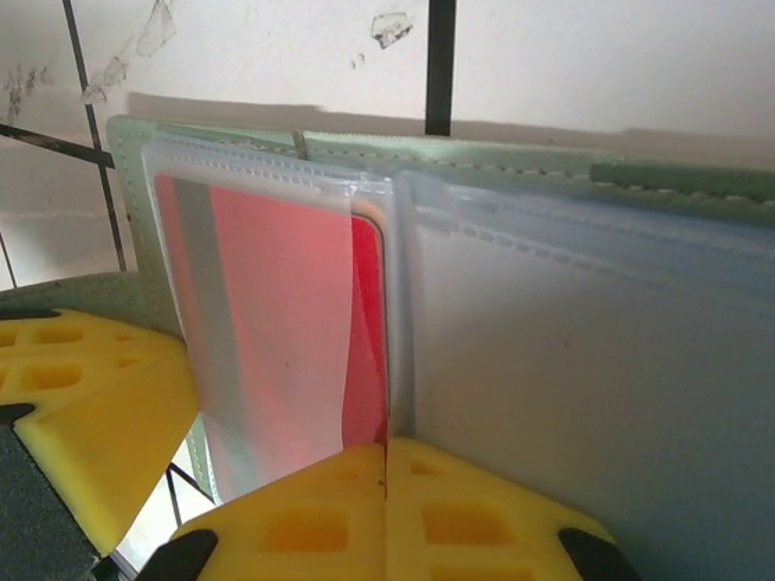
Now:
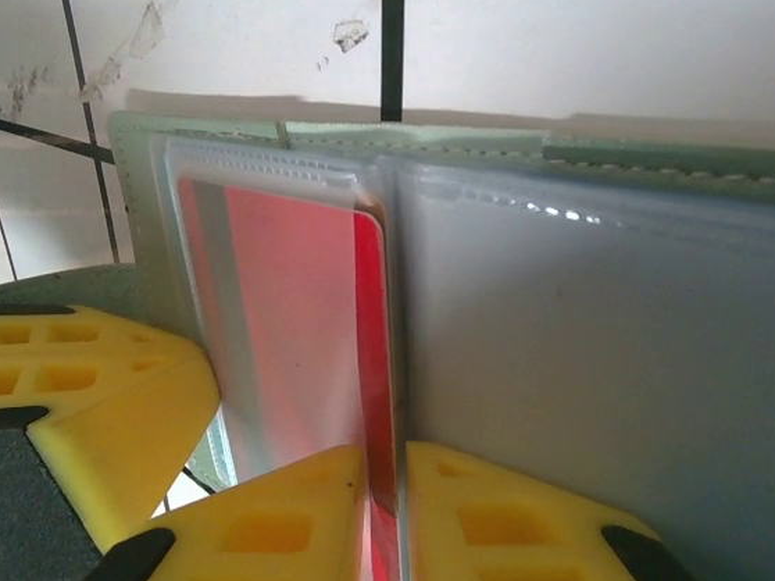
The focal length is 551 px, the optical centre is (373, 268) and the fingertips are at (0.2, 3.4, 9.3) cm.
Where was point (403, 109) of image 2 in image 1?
[451, 111]
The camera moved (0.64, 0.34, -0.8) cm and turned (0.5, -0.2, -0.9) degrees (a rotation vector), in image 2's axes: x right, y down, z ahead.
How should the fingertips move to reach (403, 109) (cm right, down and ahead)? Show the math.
Same point in image 1: (451, 111)
Lens distortion: small
Without the rotation = (451, 111) rotated by (-0.5, 0.2, 0.9) degrees = (455, 117)
Disparity in x = 455 − 403 = 52 px
Pixels from centre = 455 − 373 = 82 px
Depth = (focal length × move right − pixels from centre × move ahead) ÷ disparity = (551 × 0.64 − 82 × (-0.8)) ÷ 52 = (352.64 − (-65.6)) ÷ 52 = 418.24 ÷ 52 = 8.0 cm
Right of the camera = (x − centre x) × depth ÷ focal length = (403 − 373) × 8.0 ÷ 551 = 0.4 cm
Down from the camera = (y − centre y) × depth ÷ focal length = (109 − 268) × 8.0 ÷ 551 = -2.3 cm
Offset = (right, down, depth) − fingertips = (0.4, -2.3, 8.0) − (0.2, 3.4, 9.3) = (0.2, -5.7, -1.3) cm
If I closed now, would that point be between the fingertips? no
